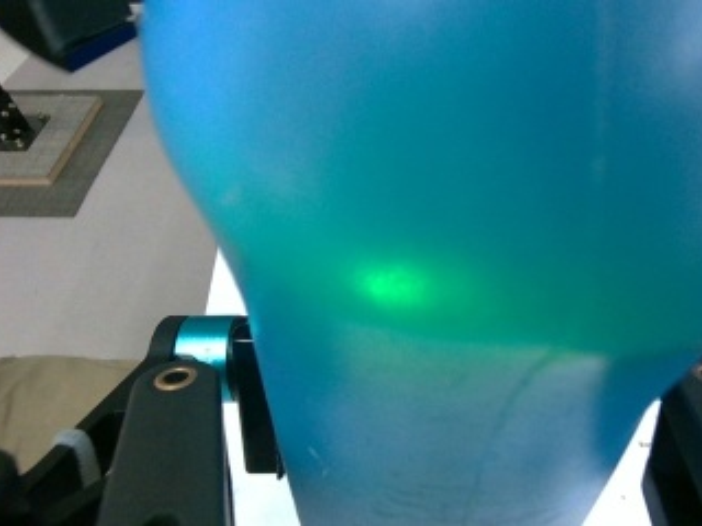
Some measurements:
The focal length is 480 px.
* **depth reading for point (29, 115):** 161 cm.
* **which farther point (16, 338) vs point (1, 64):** Point (1, 64).
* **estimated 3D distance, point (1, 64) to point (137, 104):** 64 cm.
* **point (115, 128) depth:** 157 cm.
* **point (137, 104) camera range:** 167 cm.
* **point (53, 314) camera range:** 110 cm.
